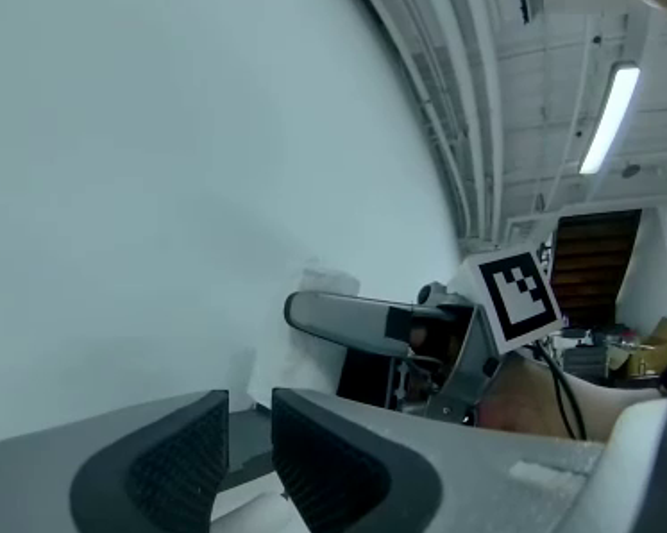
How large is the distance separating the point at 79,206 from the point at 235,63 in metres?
0.283

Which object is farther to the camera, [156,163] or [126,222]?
[156,163]

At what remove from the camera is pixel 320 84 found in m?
0.506

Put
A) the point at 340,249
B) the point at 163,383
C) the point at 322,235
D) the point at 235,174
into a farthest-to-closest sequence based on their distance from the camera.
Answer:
1. the point at 340,249
2. the point at 322,235
3. the point at 235,174
4. the point at 163,383

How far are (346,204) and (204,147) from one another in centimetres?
34.0

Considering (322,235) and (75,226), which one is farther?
(322,235)

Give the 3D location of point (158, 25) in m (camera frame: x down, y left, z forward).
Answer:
(-0.264, 0.170, 0.185)

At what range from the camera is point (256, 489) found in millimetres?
292

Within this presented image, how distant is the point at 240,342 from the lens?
0.923 feet

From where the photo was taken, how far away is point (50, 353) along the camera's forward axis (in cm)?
11.7

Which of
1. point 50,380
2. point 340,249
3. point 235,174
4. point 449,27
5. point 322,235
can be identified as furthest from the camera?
point 449,27

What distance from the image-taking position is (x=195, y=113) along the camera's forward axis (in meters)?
0.234

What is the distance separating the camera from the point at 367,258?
24.78 inches

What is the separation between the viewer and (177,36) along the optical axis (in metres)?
0.208

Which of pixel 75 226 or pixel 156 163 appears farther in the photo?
pixel 156 163

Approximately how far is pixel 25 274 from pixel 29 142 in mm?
98

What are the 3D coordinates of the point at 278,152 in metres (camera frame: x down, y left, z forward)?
(-0.163, 0.074, 0.359)

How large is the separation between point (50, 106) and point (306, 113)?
39.8cm

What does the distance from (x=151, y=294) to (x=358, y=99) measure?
0.752 m

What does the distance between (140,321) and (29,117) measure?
0.611 ft

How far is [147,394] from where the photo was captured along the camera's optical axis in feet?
0.595

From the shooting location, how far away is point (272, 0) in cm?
37.9

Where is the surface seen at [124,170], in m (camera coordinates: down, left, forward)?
(-0.080, 0.168, 0.169)
